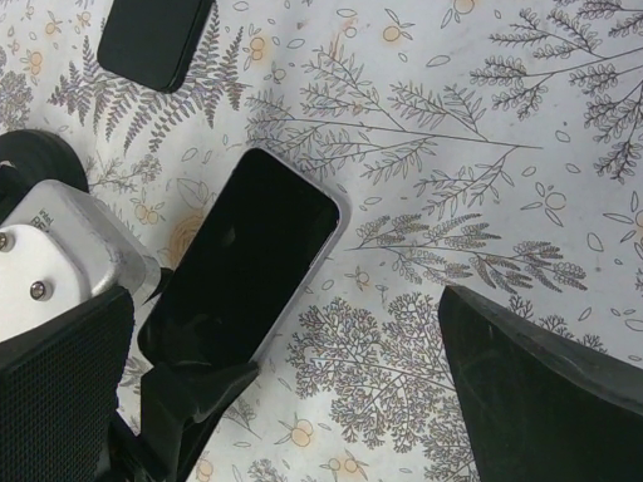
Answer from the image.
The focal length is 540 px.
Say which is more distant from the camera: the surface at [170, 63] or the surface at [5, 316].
surface at [170, 63]

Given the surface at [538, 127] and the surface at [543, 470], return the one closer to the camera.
surface at [543, 470]

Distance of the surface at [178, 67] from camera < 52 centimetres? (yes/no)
yes

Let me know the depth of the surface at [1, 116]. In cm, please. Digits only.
38.6

